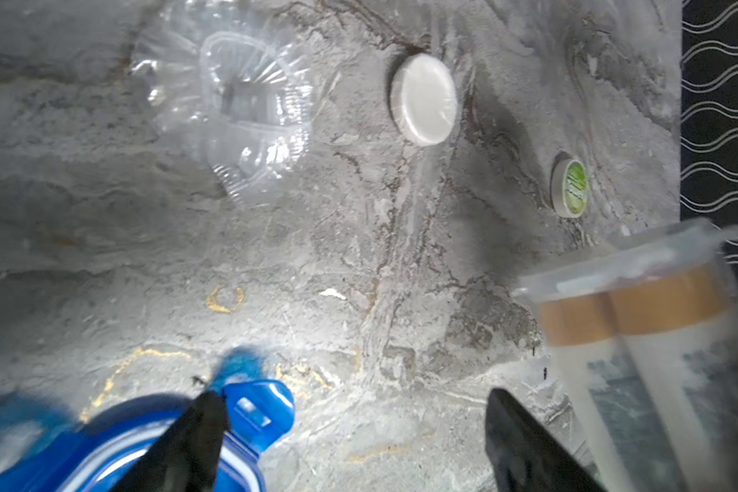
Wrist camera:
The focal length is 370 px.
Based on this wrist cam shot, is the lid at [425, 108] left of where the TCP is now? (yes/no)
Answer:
no
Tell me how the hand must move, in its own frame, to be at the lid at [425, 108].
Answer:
right by 1.4 in, up by 1.6 in, forward by 5.2 in
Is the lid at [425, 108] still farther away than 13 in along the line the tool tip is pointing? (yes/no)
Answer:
no
